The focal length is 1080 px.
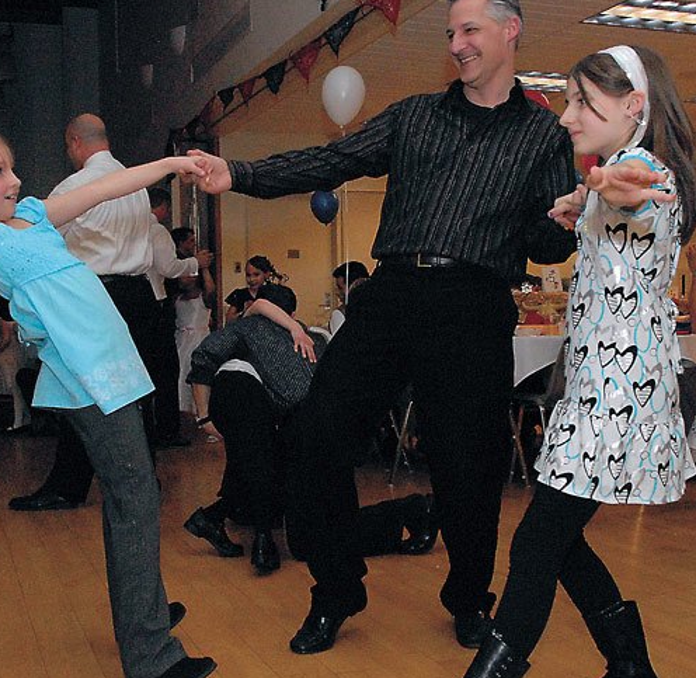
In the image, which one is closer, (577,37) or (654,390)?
(654,390)

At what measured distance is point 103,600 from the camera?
10.3ft

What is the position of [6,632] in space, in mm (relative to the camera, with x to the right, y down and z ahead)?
(-905, 776, 2827)

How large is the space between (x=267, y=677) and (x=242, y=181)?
114 centimetres

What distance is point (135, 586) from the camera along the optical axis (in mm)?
2259

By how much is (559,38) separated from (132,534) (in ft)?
20.0

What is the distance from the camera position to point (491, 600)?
8.84 feet

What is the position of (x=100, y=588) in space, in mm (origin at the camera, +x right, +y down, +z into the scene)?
(-753, 760, 3256)

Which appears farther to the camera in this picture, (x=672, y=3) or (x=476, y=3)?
(x=672, y=3)

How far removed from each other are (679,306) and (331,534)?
17.9 feet

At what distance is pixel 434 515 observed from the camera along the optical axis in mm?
3590

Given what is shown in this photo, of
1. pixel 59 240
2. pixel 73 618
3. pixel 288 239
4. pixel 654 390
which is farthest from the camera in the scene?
pixel 288 239

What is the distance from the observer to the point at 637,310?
1.93 m

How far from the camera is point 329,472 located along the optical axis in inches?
99.7

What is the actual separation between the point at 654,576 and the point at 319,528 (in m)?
1.34

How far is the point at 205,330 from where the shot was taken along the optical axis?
8209 millimetres

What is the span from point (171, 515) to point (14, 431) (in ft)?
12.6

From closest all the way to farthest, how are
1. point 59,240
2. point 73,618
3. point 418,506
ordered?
point 59,240 → point 73,618 → point 418,506

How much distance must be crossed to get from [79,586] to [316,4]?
4.98 meters

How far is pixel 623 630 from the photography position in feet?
6.99

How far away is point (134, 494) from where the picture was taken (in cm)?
228

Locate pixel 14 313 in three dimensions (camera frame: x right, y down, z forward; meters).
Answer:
(-0.71, -0.05, 2.28)

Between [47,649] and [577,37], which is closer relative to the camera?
[47,649]
